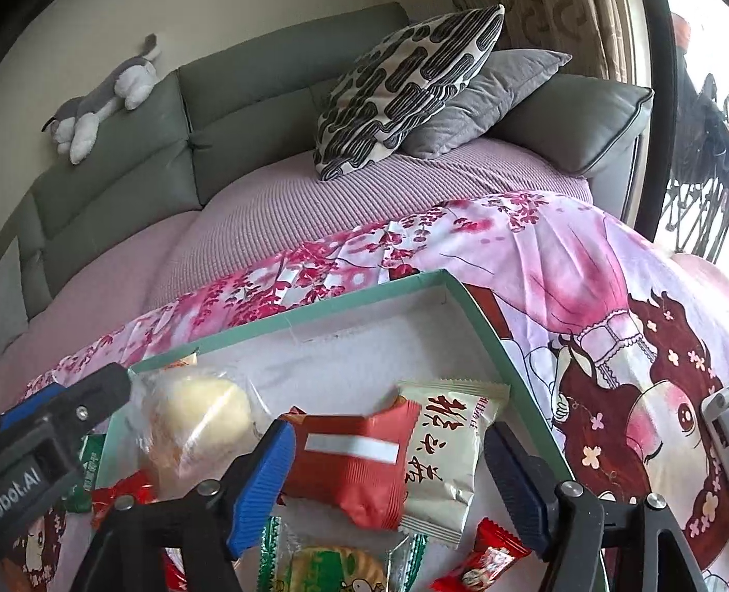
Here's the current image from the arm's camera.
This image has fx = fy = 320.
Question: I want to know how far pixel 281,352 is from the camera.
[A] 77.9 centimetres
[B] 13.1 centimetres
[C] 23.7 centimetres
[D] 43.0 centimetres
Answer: [C]

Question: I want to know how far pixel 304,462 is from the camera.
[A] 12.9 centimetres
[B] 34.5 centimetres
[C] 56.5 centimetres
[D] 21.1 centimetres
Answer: [A]

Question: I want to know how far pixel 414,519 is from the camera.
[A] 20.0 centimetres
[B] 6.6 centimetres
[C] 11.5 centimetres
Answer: [C]

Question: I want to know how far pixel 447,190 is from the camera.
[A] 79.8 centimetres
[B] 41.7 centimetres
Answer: [B]

